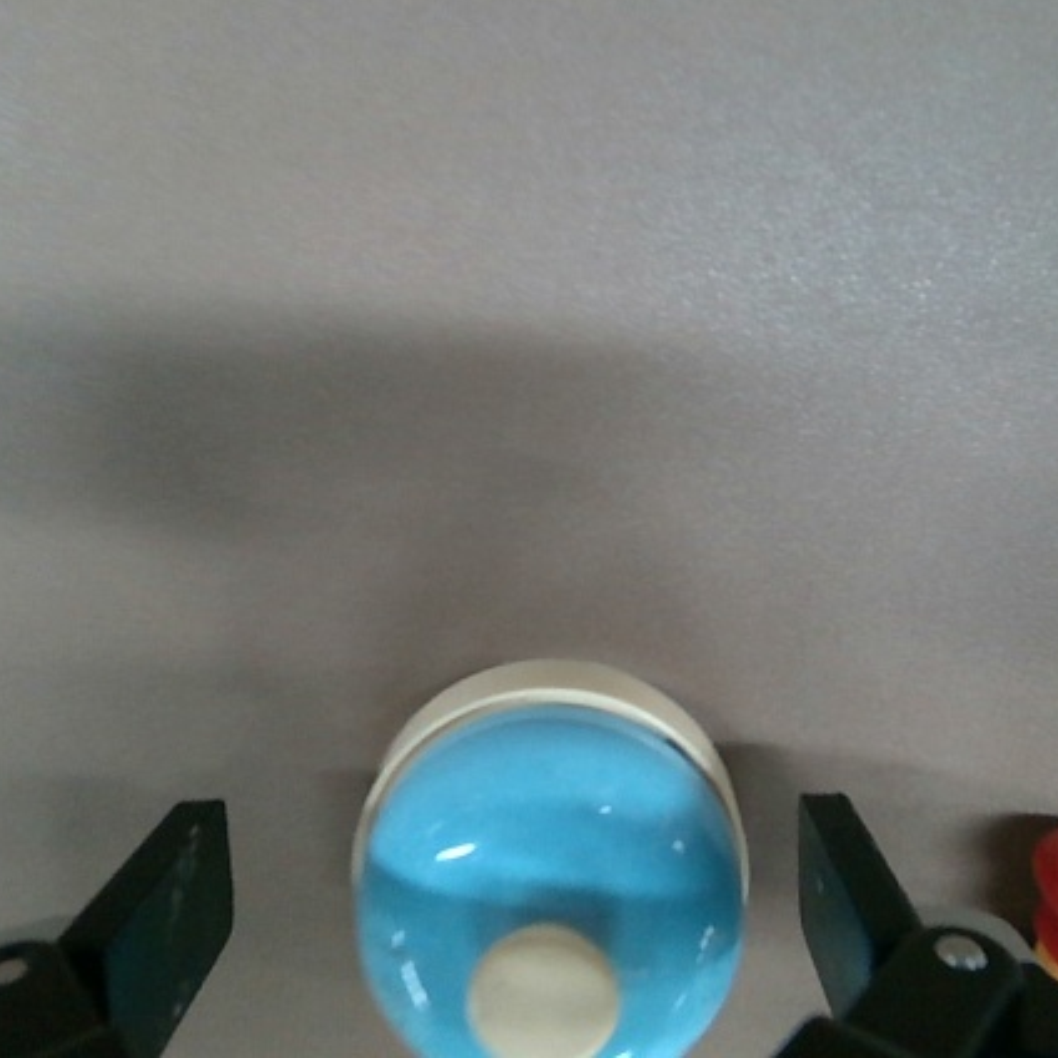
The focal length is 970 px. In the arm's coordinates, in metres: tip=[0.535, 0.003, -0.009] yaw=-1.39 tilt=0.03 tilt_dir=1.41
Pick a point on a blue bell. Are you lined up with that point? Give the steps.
Blue bell: pixel (547, 889)
Spot straight below the gripper: (513, 814)
Error right in the picture ≈ 0.008 m
Error up in the picture ≈ 0.008 m (as if seen from straight overhead; perspective puts the point's pixel below the landing spot)
Picture right, in the arm's axes = (cos(yaw), sin(yaw)) = (cos(-1.39), sin(-1.39)) = (0.180, -0.984)
Picture up, in the arm's axes = (-sin(yaw), cos(yaw)) = (0.984, 0.180)
Move = error right * picture right + error up * picture up = 0.008 * (0.180, -0.984) + 0.008 * (0.984, 0.180) = (0.009, -0.006) m
New position = tip + move = (0.535, 0.003) + (0.009, -0.006) = (0.544, -0.003) m
Length of the move = sqrt(0.009^2 + (-0.006)^2) = 0.011 m
Lined up (within 0.02 m)? 0.011 < 0.02, so yes
